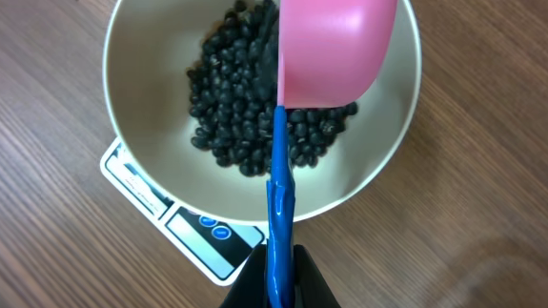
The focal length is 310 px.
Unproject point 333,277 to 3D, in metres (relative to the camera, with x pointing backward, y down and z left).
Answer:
(-0.260, 0.103, -0.050)

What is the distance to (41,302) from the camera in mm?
293

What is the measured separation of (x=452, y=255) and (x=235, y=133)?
0.20 meters

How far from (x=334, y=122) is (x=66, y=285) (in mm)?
284

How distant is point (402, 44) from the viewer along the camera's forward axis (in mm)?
158

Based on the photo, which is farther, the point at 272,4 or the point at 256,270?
the point at 272,4

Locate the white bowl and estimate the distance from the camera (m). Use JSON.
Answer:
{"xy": [148, 88], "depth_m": 0.196}

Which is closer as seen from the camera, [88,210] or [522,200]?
[522,200]

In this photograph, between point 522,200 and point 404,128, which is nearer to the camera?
point 404,128

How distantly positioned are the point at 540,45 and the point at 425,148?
0.396ft

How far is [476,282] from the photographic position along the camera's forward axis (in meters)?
0.25

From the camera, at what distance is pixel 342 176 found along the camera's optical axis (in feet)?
0.59

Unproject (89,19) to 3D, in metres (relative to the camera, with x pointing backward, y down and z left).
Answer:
(-0.280, -0.123, 0.168)

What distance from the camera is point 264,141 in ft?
0.70

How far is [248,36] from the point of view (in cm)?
21.6

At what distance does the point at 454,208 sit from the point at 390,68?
14.3cm

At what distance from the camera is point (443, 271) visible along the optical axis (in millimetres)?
249

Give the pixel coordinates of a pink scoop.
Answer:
[337, 41]

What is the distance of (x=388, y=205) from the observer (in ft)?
0.83

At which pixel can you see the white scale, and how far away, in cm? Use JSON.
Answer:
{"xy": [184, 233], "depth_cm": 25.6}
